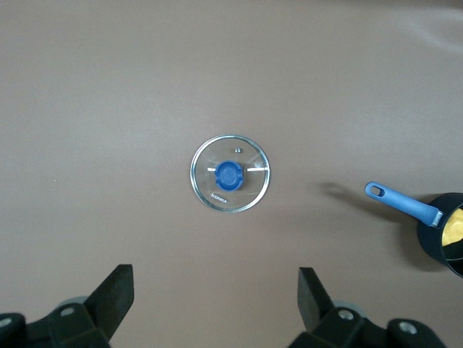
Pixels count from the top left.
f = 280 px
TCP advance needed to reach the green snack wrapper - not found
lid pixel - (230, 174)
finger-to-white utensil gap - not found
